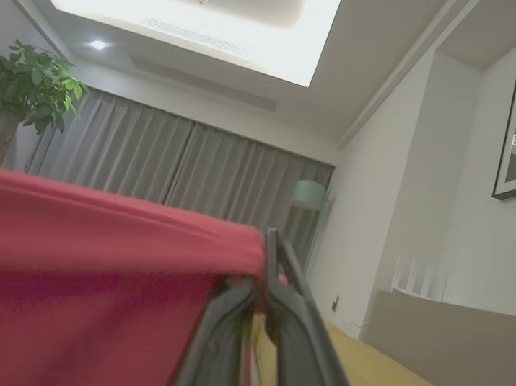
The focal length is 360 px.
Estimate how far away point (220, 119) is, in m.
3.595
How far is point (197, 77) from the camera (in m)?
3.381
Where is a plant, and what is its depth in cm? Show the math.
Position in the image: (30, 79)
Endpoints: (10, 116), (39, 49)
Apparent size = √((39 - 10)² + (116 - 49)²) = 73 px
Physical size ≈ 57.8 cm
Distance = focal length × physical size / apparent size = 360 × 57.8 / 73 = 285.0 cm
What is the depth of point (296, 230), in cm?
351.7
